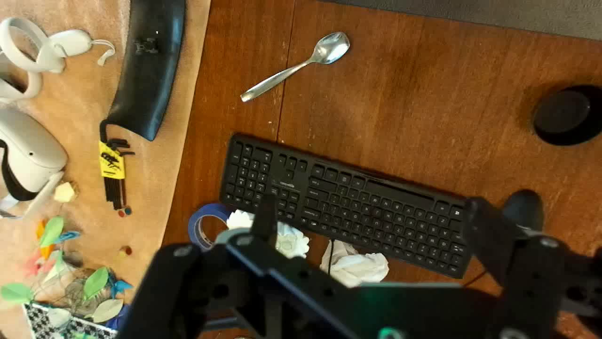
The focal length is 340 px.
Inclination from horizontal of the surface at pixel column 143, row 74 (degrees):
5 deg
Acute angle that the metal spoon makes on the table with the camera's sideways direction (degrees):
32 deg
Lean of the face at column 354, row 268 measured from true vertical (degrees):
89 deg
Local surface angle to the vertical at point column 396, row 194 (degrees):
84 deg
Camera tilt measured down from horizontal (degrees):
68 deg
